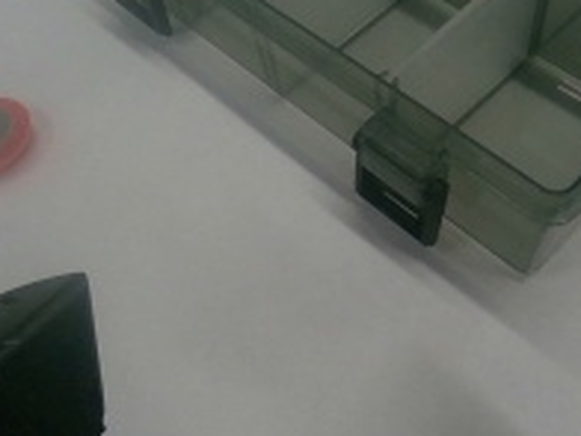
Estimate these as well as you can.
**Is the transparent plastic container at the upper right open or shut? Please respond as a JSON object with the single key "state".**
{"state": "open"}

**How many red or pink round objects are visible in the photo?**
There is one red or pink round object visible.

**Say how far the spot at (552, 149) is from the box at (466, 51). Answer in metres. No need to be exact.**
0.04m

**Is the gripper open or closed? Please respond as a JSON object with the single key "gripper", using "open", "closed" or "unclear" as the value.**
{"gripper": "unclear"}

